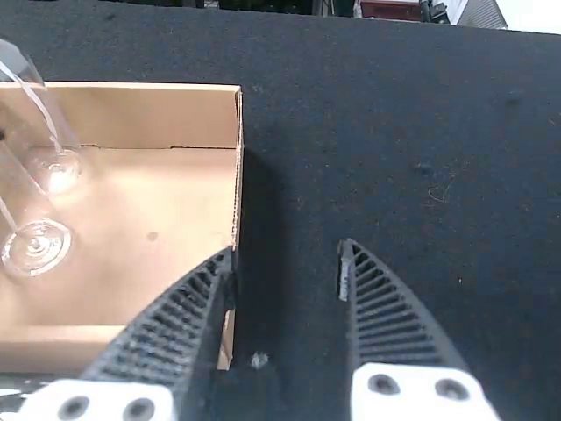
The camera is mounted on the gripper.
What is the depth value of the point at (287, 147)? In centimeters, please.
26.4 cm.
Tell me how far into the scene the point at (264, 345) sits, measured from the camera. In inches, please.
7.5 in.
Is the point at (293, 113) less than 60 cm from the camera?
Yes.
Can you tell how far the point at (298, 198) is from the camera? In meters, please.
0.240 m.
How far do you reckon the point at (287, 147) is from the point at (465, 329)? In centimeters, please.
14.8 cm.
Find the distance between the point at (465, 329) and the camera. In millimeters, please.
196 mm.
